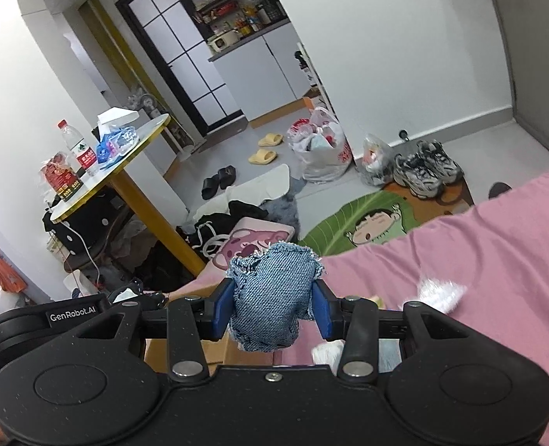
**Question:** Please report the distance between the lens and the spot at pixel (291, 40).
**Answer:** 77.3 in

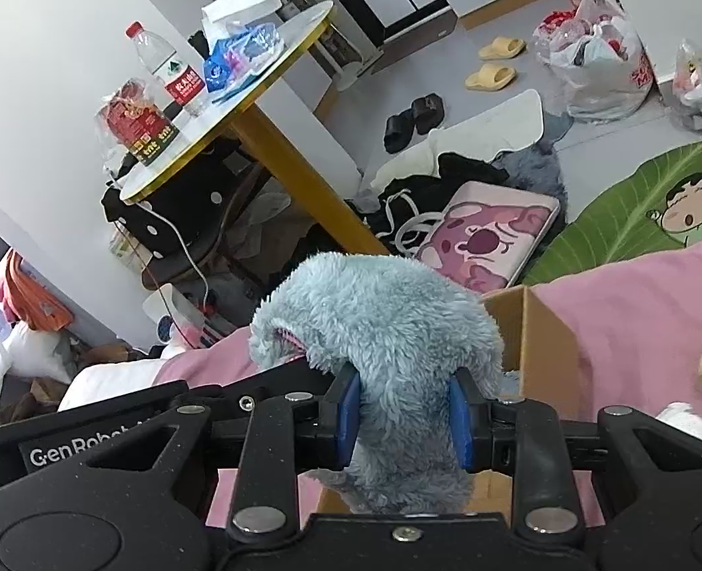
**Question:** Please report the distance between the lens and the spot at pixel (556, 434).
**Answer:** 3.2 in

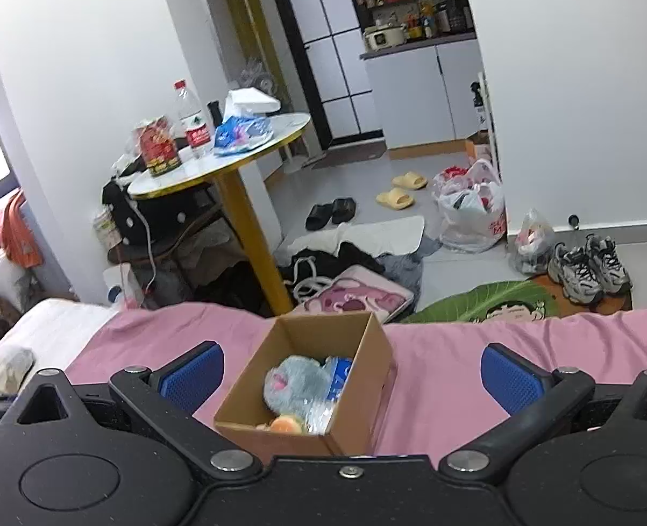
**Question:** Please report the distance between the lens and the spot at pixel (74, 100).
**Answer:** 52.9 in

